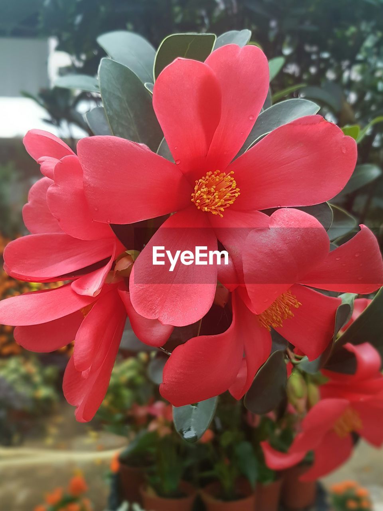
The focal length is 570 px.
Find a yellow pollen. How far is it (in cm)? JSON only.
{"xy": [215, 192], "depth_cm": 21.7}
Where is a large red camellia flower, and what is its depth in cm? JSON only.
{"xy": [208, 175], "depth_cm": 21.9}
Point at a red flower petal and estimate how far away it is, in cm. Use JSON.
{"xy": [295, 165], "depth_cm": 21.2}
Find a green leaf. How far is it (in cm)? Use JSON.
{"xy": [128, 105], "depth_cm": 24.9}
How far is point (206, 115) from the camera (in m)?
0.208
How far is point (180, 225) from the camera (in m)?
0.219
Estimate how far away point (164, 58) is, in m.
0.259
